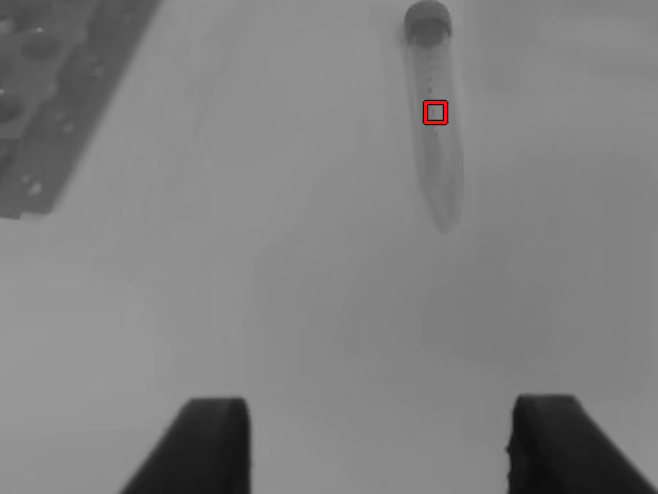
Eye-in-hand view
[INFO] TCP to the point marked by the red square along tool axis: 37 centimeters
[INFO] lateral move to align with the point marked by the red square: Right: 5 centimeters
